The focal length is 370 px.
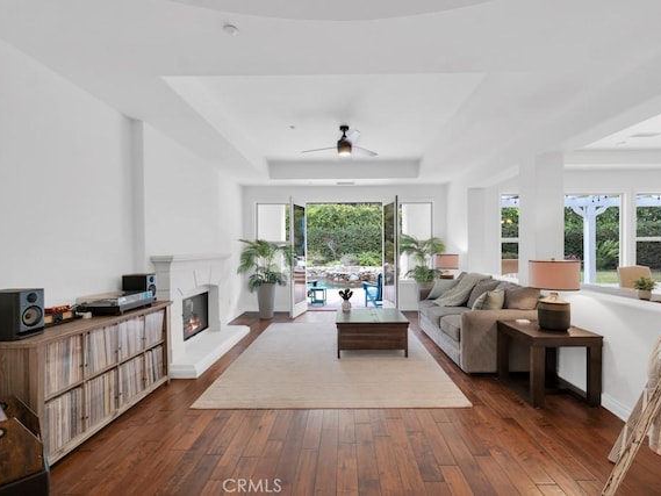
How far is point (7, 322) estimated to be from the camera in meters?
2.18

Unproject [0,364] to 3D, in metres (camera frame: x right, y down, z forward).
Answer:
(-1.90, 0.67, 2.20)

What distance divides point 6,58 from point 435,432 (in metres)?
3.77

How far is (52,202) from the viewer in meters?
2.79

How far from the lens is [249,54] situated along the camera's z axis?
239 cm

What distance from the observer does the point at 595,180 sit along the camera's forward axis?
20.0ft

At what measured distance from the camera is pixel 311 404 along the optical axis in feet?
10.2

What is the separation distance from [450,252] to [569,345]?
4209 millimetres

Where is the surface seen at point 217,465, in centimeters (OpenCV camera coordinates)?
(-69, 134, 230)

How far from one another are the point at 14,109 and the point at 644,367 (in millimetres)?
4651

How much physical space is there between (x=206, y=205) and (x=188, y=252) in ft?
3.04

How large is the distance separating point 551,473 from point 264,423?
1.92m

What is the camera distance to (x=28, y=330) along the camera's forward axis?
226cm

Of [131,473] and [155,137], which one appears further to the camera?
[155,137]

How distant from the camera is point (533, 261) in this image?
3133mm

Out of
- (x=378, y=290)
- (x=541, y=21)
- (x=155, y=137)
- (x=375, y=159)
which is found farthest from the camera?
(x=378, y=290)

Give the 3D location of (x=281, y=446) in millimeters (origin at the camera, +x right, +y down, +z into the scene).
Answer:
(-324, 1330, 2491)

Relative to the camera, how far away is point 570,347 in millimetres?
3355

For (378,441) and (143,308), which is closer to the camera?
(378,441)

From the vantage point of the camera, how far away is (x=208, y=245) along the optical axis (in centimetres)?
559

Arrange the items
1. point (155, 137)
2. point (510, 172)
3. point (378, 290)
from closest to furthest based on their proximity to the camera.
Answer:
point (155, 137), point (510, 172), point (378, 290)

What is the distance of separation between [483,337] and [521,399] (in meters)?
0.68
